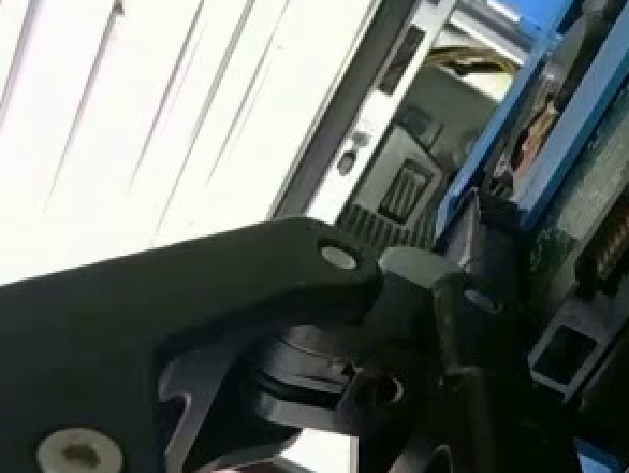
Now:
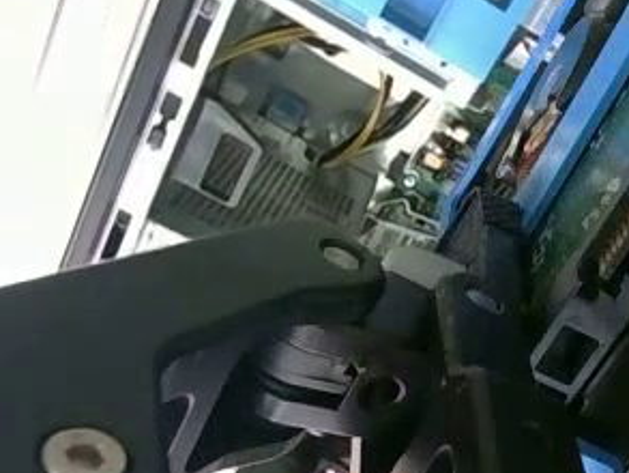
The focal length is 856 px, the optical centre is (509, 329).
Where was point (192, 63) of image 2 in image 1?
[390, 91]
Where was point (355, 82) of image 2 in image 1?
[483, 104]
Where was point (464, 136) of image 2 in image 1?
hidden
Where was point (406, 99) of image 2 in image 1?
hidden
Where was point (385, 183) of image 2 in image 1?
hidden
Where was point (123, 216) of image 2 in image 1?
hidden
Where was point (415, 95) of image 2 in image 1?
hidden
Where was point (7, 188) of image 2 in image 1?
[125, 205]
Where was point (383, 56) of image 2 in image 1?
hidden
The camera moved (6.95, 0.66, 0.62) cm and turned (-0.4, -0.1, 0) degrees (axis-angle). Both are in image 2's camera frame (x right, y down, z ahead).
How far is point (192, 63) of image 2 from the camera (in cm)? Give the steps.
Match in image 1: (390, 91)
Lens distortion: small
Corrected for the turn = (390, 91) rotated by (0.4, 0.1, 0) degrees = (391, 85)
Disparity in x = 391 - 192 = 199 px
Pixels from centre = 391 - 509 = -118 px
Depth = (focal length * move right - pixels from centre * move ahead) / disparity = (856 * 6.95 - (-118) * 0.62) / 199 = (5949.2 - (-73.16)) / 199 = 6022.36 / 199 = 30.3 cm
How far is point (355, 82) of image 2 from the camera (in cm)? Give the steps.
Match in image 1: (483, 104)
Lens distortion: small
Corrected for the turn = (483, 104) rotated by (0.4, 0.1, 0) degrees = (484, 98)
Disparity in x = 484 - 355 = 129 px
Pixels from centre = 484 - 509 = -25 px
Depth = (focal length * move right - pixels from centre * move ahead) / disparity = (856 * 6.95 - (-25) * 0.62) / 129 = (5949.2 - (-15.5)) / 129 = 5964.7 / 129 = 46.2 cm
